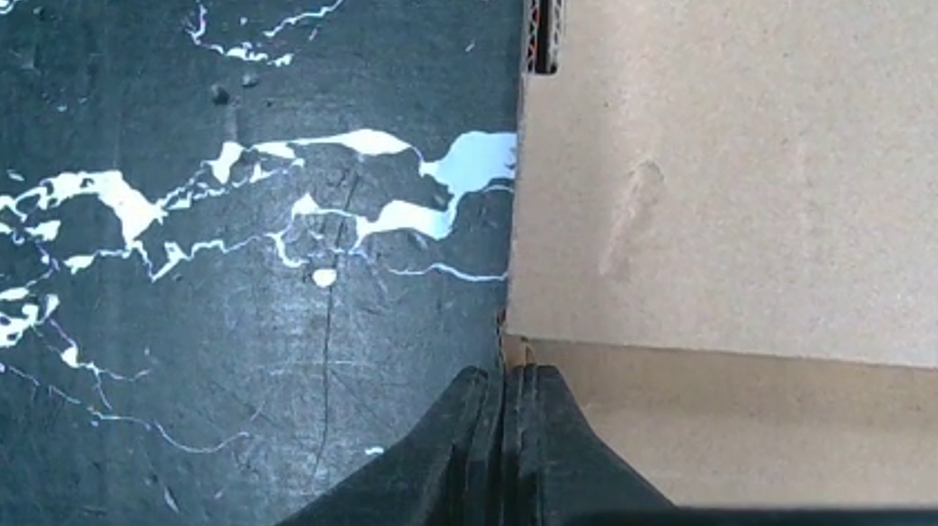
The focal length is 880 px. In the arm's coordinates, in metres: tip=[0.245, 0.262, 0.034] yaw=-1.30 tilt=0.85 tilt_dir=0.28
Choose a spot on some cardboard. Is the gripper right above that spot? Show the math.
Cardboard: at (903, 96)
Spot straight below the gripper: (504, 383)
Error right in the image: about 0.061 m
Error up in the image: about 0.046 m
Image right, in the arm's axes = (cos(yaw), sin(yaw)) = (cos(-1.30), sin(-1.30)) = (0.267, -0.964)
Image up, in the arm's axes = (-sin(yaw), cos(yaw)) = (0.964, 0.267)
Move = error right * image right + error up * image up = 0.061 * (0.267, -0.964) + 0.046 * (0.964, 0.267) = (0.061, -0.047) m
New position = tip + move = (0.245, 0.262) + (0.061, -0.047) = (0.306, 0.215) m
Length of the move = sqrt(0.061^2 + (-0.047)^2) = 0.077 m
Lined up (within 0.02 m)? 0.077 >= 0.02, so no
